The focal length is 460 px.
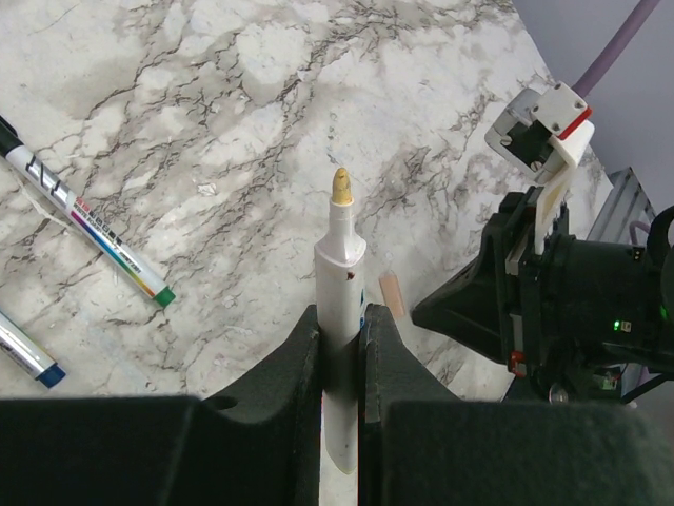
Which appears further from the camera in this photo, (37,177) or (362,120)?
(362,120)

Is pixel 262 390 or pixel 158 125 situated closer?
pixel 262 390

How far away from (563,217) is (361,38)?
233mm

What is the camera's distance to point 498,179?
1.485ft

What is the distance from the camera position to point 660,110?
0.557 m

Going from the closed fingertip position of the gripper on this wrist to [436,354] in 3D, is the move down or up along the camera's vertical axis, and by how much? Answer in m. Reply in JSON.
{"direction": "down", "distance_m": 0.059}

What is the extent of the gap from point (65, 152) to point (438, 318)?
245mm

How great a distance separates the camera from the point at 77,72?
255mm

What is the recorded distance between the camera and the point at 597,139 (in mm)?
623

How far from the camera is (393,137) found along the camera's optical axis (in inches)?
14.98

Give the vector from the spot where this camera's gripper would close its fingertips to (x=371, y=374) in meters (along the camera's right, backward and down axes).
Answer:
(0.003, 0.062, 0.003)

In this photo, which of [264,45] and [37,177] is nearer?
[37,177]

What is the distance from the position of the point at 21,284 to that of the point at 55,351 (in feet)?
0.113

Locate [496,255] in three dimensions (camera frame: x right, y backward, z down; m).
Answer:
(0.089, -0.248, 0.002)

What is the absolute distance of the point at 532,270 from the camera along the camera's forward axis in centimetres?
22.7

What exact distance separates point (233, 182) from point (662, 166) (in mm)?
601

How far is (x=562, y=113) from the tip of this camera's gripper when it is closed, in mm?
143

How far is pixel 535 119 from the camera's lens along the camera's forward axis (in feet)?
0.679

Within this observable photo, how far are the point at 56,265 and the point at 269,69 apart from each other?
188mm

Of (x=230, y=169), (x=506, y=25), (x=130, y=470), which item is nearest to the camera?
(x=130, y=470)

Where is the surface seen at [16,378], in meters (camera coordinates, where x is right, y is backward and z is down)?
(-0.141, -0.210, 0.056)

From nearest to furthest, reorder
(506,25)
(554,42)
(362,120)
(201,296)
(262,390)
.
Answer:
(262,390), (201,296), (362,120), (506,25), (554,42)

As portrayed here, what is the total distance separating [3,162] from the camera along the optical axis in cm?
22.7

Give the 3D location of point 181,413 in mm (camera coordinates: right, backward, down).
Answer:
(-11, -34, 12)

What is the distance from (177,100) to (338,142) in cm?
11.6

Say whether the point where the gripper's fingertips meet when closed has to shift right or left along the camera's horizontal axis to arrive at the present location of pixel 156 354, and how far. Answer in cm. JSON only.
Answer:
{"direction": "left", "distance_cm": 9.7}

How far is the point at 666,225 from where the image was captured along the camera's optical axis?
0.215 meters
